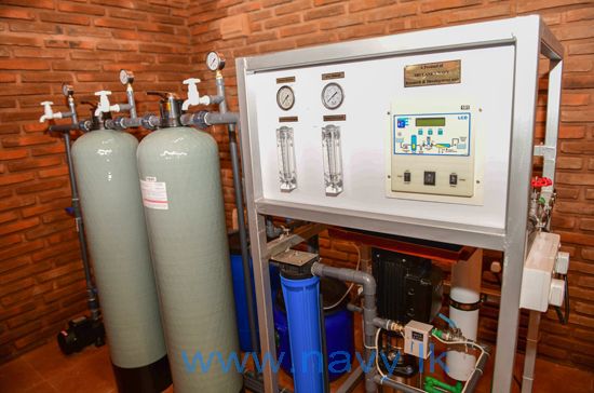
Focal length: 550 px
distance camera the control box seen at (x=433, y=149)
~1.70 metres.
The control box seen at (x=433, y=149) width?
~0.27 metres.
Find the true width of the white pipe seen at (x=464, y=317).
~0.12 metres.
Can u tell how long the pump motor seen at (x=81, y=335) is
~0.27 metres.
Estimate depth: the white pipe seen at (x=464, y=317).
~2.23 metres.
Depth of the pump motor seen at (x=81, y=335) from the viewer?
~3.12 metres.
The pump motor seen at (x=81, y=335) — how wide is it in reality?
~0.17 metres.
